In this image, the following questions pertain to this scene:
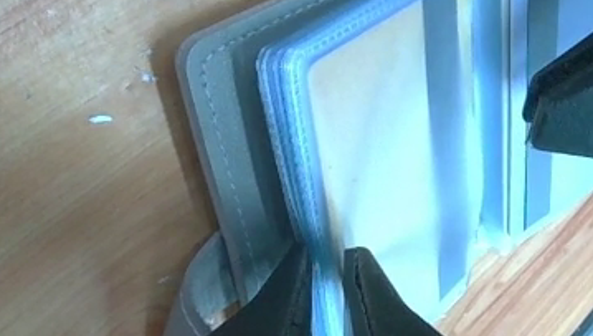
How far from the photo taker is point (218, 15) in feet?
0.432

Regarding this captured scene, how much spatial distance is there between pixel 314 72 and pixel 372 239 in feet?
0.154

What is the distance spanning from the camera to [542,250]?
0.253 meters

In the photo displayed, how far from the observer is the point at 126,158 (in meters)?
0.130

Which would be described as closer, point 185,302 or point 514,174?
point 185,302

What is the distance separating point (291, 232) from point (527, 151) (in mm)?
83

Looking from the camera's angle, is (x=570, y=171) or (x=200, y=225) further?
(x=570, y=171)

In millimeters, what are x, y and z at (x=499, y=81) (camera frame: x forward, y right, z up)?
(182, 53, 22)

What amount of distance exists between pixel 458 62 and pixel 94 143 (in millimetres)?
87

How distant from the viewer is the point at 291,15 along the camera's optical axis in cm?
13.6

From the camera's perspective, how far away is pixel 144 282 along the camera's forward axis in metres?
0.142

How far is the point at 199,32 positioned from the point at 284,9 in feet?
0.059

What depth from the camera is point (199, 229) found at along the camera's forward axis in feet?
0.481

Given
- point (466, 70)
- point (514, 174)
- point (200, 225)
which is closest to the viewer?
point (200, 225)

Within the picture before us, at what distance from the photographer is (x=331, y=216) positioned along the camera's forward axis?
14.9cm

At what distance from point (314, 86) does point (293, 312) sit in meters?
0.047

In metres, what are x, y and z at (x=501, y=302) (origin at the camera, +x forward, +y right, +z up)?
(0.246, 0.072, -0.047)

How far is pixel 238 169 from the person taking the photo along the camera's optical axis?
13.9 cm

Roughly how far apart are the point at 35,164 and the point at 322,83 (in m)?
0.053

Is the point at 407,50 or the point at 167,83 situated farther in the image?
the point at 407,50

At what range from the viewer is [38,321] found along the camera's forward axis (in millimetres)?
130

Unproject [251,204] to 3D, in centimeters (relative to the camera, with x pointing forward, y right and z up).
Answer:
(14.4, -0.9, -0.7)

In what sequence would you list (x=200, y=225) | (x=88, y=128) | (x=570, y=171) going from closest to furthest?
1. (x=88, y=128)
2. (x=200, y=225)
3. (x=570, y=171)
